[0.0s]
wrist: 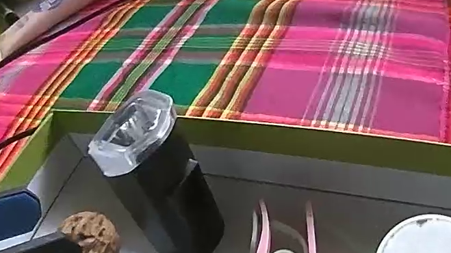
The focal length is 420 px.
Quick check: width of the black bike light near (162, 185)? Approximately 0.027 m.
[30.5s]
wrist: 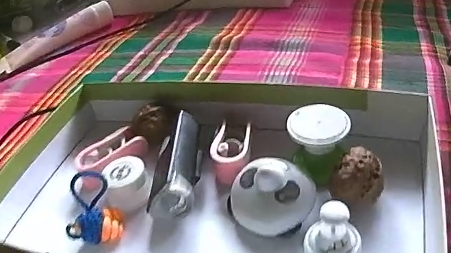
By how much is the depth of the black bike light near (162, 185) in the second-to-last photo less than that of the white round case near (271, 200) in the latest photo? 0.082 m.
